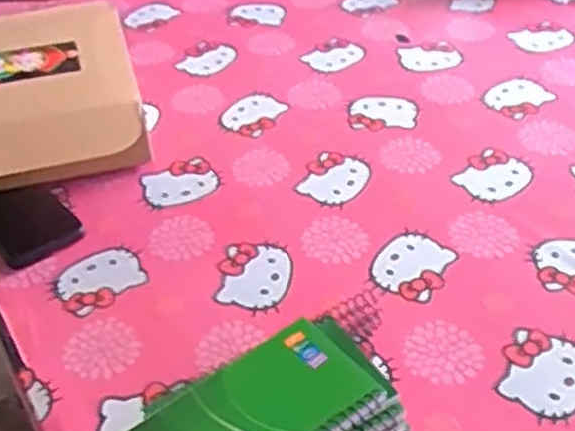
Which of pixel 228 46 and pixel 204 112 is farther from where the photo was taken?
pixel 228 46

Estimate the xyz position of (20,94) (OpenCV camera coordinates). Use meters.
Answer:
(-0.281, -0.128, 0.879)

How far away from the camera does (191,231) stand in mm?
791

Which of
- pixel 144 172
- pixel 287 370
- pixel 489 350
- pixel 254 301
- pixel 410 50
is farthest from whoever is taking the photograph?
pixel 410 50

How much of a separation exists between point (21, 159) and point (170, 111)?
206 millimetres

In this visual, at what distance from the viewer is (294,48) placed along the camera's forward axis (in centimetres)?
104.1

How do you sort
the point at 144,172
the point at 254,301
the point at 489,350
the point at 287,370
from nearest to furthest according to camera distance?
the point at 287,370
the point at 489,350
the point at 254,301
the point at 144,172

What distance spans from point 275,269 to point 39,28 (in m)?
0.462

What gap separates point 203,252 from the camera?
2.518ft

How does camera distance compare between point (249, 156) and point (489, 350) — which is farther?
point (249, 156)

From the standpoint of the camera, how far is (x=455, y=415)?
588mm

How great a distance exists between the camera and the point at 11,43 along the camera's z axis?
95.7 cm

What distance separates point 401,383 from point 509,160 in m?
0.310

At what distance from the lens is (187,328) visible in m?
0.693

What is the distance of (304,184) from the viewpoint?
2.719 feet

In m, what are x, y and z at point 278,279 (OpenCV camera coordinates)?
(-0.007, 0.060, 0.721)

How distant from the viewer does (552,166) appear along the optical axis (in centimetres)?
80.3

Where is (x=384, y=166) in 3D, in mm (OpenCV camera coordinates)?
(106, -53, 840)

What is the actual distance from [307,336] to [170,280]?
28.8 cm

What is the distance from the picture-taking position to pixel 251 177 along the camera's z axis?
2.783 feet

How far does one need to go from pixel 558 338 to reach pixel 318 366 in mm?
263

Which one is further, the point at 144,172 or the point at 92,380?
the point at 144,172

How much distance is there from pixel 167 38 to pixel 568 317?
696 millimetres
